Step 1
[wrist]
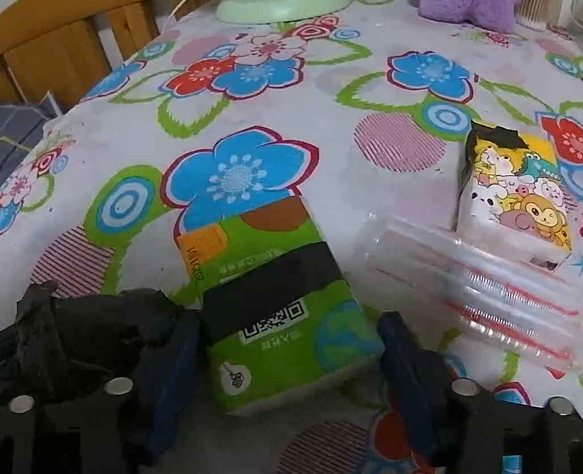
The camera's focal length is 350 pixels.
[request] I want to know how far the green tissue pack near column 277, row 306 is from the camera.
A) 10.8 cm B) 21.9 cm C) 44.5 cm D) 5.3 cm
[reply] A
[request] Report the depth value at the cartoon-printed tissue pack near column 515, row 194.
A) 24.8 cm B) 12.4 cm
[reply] B
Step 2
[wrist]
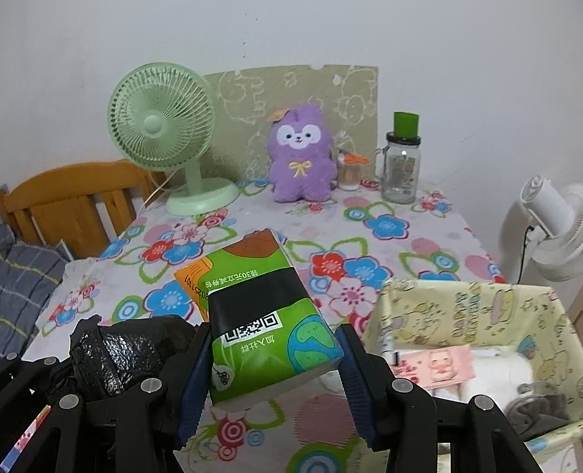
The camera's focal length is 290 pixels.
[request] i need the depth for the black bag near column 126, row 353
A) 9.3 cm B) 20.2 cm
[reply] A
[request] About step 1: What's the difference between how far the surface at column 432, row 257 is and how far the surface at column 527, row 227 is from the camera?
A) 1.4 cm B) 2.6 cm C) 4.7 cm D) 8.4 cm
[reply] B
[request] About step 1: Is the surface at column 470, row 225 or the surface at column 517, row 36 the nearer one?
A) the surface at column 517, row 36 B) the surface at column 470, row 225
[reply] B
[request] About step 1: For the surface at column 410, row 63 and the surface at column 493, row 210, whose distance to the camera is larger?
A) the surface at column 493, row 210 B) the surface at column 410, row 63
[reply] B
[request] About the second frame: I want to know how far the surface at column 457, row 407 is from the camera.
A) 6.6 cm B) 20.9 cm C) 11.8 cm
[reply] A
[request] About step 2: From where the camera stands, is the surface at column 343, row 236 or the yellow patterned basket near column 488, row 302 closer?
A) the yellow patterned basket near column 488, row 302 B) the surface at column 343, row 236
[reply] A
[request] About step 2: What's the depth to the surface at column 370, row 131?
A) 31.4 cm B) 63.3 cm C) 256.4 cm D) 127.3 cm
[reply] B
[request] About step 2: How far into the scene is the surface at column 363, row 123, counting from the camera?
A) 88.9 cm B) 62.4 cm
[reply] B
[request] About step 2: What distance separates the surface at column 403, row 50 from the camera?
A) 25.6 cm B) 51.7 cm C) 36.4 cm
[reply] B
